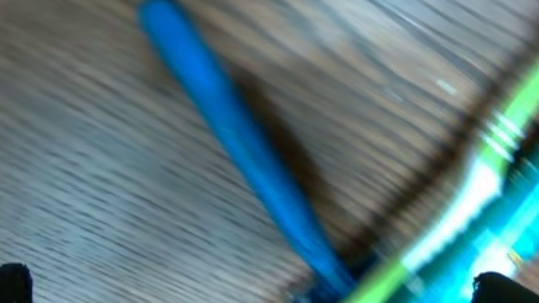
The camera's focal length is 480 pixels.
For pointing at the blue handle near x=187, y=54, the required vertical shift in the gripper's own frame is up.
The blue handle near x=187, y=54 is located 6 cm from the end effector's fingertips.
